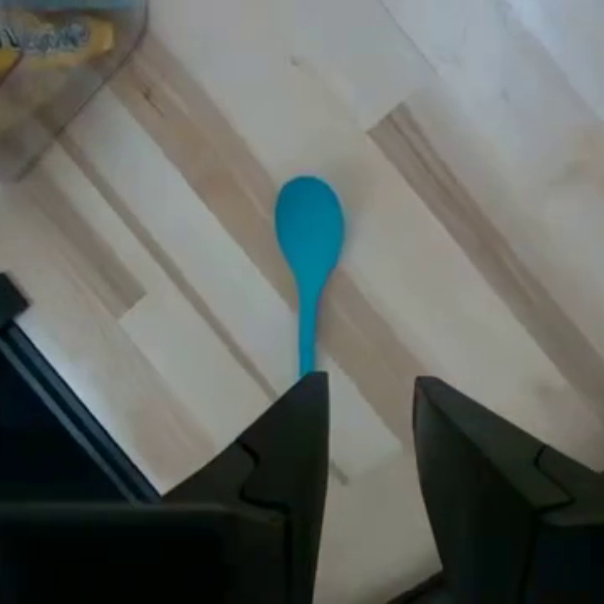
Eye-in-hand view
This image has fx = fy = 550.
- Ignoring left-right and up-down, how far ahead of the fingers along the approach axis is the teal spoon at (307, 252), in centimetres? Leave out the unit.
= 17.8
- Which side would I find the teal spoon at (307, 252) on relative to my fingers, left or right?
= left
